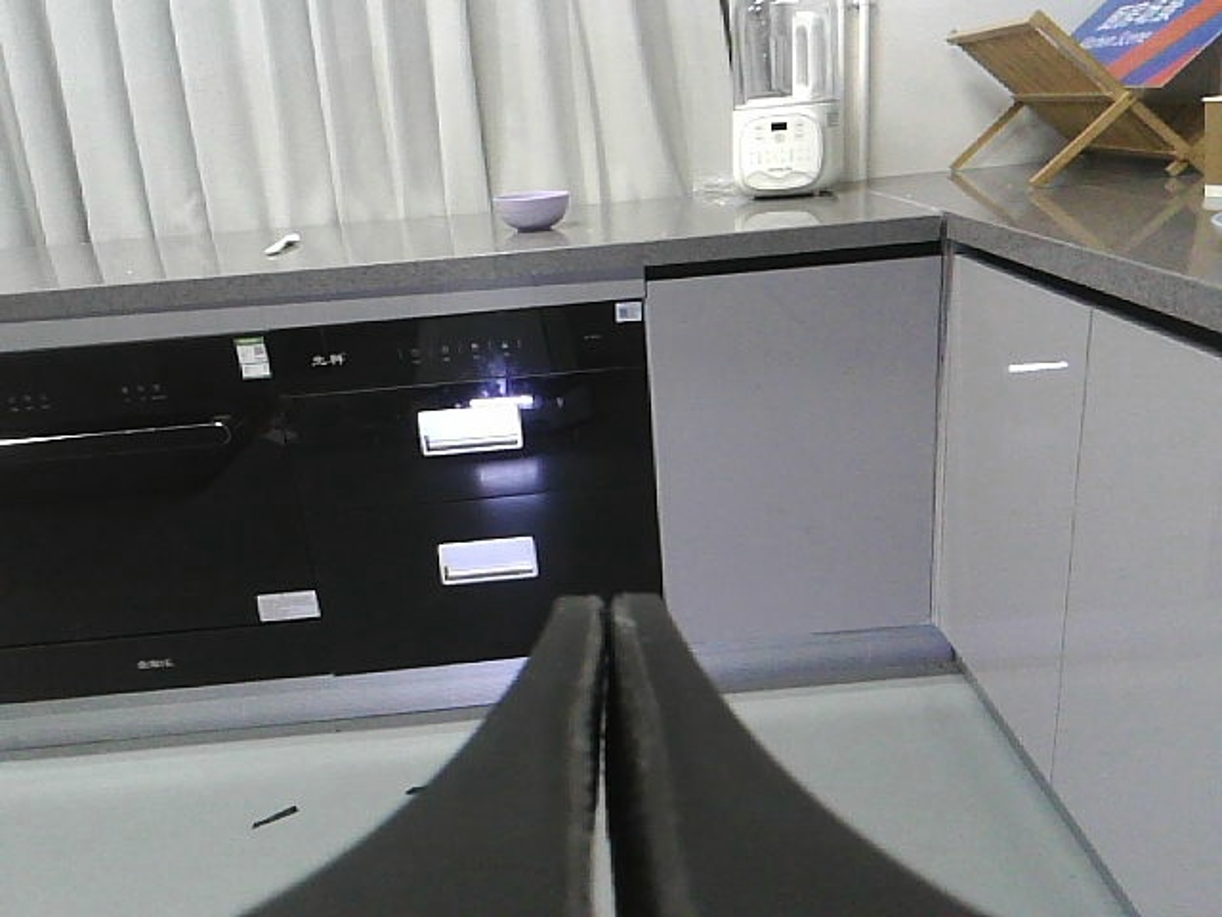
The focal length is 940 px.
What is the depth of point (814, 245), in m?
1.422
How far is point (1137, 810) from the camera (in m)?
1.072
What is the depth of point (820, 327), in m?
1.478
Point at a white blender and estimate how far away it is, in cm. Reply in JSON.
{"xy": [787, 42], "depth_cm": 179.0}
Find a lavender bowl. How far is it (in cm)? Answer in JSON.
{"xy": [527, 211], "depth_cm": 160.0}
